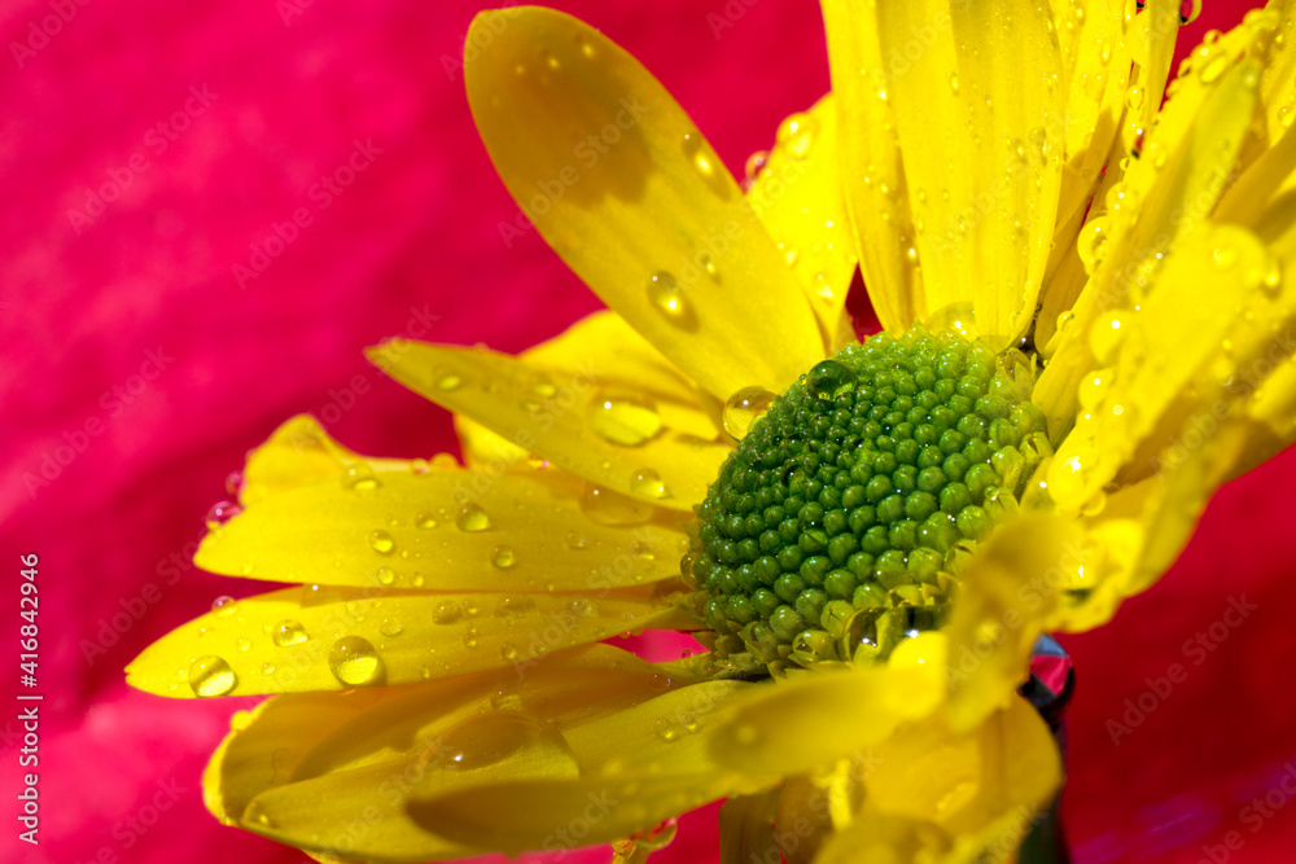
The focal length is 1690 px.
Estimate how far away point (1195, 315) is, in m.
0.042
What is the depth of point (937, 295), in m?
0.060
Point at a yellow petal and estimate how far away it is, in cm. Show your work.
Pixel: (379, 636)
Edge pixels: (134, 659), (682, 613)
Size in the image = √((682 - 134)² + (659 - 613)²) = 550 px
Real size ≈ 1.8 cm
Depth = focal length · real size / size in the image = 1690 · 1.8 / 550 = 5.5 cm
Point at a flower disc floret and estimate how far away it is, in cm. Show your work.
Pixel: (863, 499)
Edge pixels: (716, 644), (1019, 351)
Size in the image = √((1019 - 716)² + (644 - 351)²) = 421 px
Real size ≈ 1.4 cm
Depth = focal length · real size / size in the image = 1690 · 1.4 / 421 = 5.6 cm
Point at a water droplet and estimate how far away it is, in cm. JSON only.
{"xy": [499, 750], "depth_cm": 5.0}
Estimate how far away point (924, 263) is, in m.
0.059
